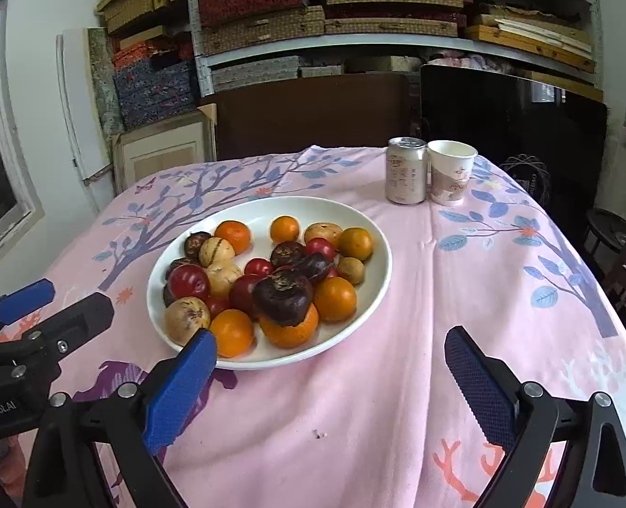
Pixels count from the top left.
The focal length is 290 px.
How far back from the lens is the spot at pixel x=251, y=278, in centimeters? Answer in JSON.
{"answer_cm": 24.9}
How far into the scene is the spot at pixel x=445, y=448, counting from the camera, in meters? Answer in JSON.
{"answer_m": 0.147}
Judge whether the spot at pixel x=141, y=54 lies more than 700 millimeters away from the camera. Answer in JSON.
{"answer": true}
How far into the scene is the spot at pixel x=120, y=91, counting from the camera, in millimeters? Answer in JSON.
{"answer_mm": 1137}
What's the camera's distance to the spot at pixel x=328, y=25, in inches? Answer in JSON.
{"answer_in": 33.7}
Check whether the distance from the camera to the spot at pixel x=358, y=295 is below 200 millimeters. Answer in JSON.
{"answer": false}
